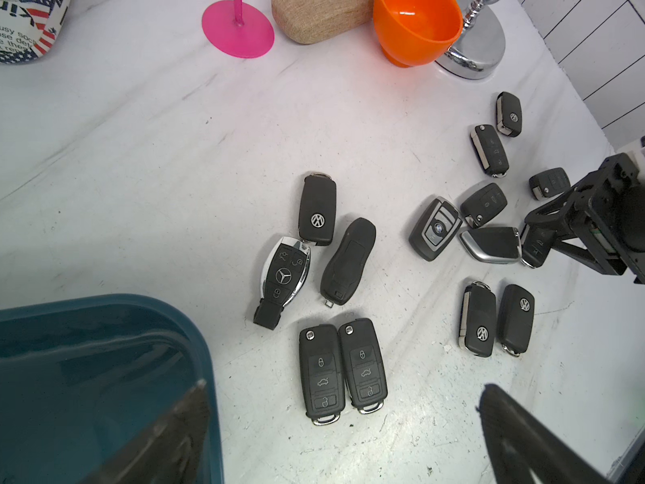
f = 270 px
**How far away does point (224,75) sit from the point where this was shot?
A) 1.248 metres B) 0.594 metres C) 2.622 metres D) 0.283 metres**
D

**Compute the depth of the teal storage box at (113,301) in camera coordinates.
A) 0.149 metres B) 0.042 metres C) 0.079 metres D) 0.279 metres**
A

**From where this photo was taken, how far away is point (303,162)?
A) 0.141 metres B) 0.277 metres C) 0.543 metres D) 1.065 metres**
B

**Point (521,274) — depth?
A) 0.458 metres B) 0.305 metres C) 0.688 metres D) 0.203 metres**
B

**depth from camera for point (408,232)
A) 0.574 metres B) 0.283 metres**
B

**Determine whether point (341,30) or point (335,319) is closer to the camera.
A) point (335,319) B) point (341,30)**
A

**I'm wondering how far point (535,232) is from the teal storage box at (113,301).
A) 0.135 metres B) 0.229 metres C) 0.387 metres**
C

